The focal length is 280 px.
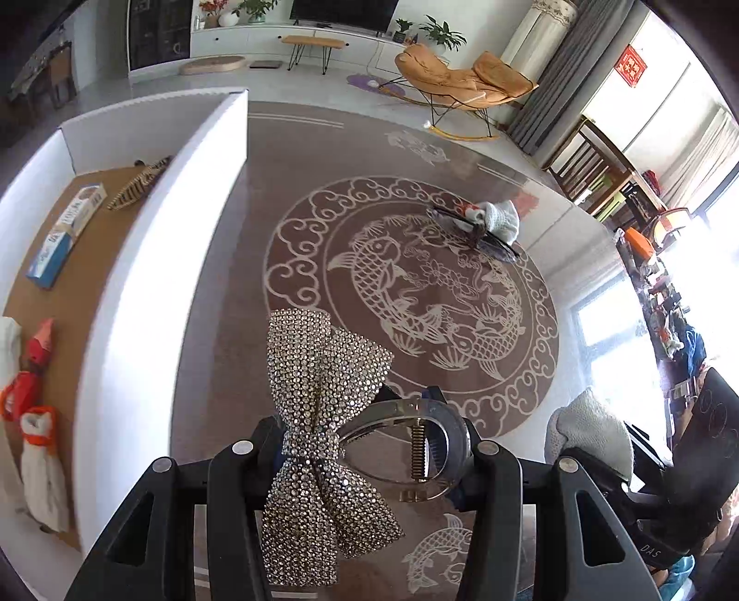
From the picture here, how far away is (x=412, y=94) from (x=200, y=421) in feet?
8.078

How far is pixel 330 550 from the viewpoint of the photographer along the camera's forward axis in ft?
0.200

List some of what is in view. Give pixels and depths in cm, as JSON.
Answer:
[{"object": "rhinestone bow hair clip", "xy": [324, 416], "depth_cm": 8.2}, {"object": "white box", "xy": [153, 259], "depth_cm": 13.3}]

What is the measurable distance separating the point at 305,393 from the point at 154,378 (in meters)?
0.132

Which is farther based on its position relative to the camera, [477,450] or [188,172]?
[188,172]

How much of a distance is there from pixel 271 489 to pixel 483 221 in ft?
1.149

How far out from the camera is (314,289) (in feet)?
0.823

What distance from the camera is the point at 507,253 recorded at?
0.345 metres

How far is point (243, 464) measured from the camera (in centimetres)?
6.9

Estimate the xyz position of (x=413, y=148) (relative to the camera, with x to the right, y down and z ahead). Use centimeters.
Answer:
(8.5, -28.9, 40.8)

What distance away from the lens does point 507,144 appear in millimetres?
1874

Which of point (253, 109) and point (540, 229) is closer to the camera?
point (253, 109)

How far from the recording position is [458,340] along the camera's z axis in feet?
0.883

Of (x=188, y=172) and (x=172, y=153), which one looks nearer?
(x=188, y=172)

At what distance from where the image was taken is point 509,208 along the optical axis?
0.323 meters

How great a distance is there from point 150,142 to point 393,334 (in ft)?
1.240

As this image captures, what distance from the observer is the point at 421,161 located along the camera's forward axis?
0.393 meters

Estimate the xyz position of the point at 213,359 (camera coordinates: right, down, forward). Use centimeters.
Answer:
(-11.8, 3.1, 20.3)
